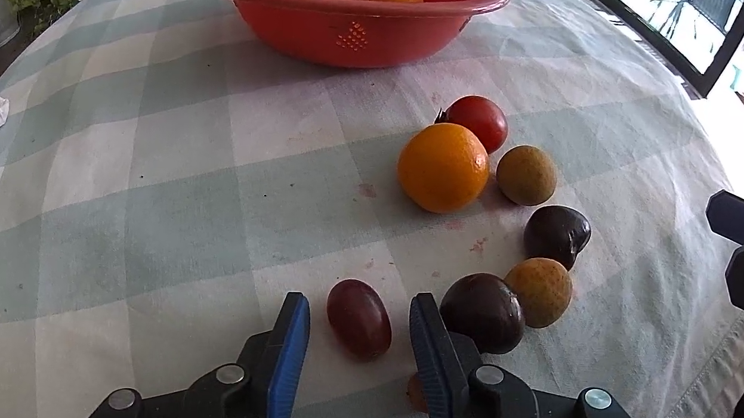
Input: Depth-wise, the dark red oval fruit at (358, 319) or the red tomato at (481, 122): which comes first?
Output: the dark red oval fruit
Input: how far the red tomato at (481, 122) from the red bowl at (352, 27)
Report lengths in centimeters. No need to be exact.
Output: 8 centimeters
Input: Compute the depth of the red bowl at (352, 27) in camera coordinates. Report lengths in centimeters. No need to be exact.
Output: 16 centimeters
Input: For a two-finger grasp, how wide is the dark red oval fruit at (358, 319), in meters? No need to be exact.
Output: 0.02 meters
